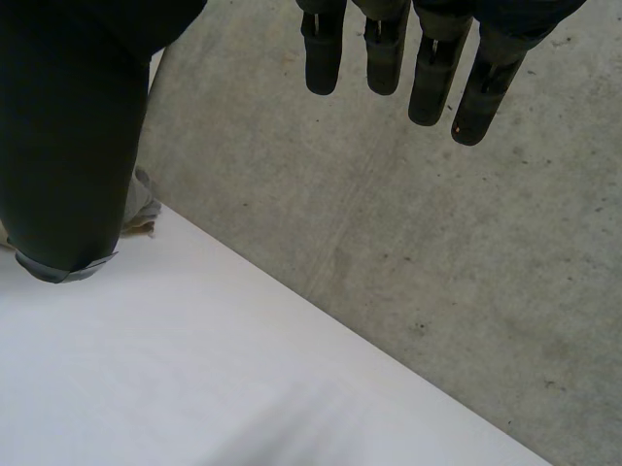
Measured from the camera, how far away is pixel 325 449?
0.387m

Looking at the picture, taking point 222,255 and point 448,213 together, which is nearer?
point 448,213

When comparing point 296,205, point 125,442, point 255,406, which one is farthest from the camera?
point 296,205

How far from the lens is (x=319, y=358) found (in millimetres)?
555

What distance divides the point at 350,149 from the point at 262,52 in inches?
11.18

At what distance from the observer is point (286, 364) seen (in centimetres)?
49.9

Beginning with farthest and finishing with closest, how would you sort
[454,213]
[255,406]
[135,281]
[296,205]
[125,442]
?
[296,205] > [454,213] > [135,281] > [255,406] > [125,442]

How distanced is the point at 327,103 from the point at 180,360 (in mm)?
524

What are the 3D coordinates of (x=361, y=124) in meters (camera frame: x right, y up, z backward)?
(0.098, 0.192, -0.699)

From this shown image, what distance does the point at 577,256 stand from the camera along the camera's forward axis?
562mm

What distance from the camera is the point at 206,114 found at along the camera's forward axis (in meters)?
0.847

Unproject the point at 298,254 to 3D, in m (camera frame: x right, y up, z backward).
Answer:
(-0.017, -0.049, -0.758)

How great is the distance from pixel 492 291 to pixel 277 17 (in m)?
0.656

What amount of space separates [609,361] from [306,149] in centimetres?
59.3

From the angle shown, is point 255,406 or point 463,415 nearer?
point 255,406

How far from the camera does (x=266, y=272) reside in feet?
2.585

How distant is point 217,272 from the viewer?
26.65 inches

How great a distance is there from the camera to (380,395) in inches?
21.04

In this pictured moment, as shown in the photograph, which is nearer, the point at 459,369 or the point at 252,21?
the point at 459,369

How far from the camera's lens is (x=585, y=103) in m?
0.555

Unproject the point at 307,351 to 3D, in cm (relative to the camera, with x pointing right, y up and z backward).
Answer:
(0.0, -17.8, -55.9)

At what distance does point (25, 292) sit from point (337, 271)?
1.572 feet

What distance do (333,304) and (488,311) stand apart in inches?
10.51
